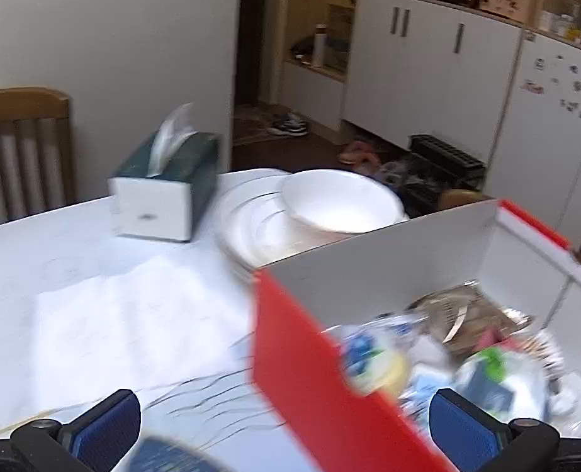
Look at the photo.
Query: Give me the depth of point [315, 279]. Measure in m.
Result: 0.338 m
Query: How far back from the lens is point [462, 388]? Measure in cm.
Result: 28.6 cm
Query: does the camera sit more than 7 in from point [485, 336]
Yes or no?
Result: yes
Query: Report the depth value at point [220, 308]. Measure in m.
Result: 0.420 m
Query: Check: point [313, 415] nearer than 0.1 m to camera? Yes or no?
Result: no
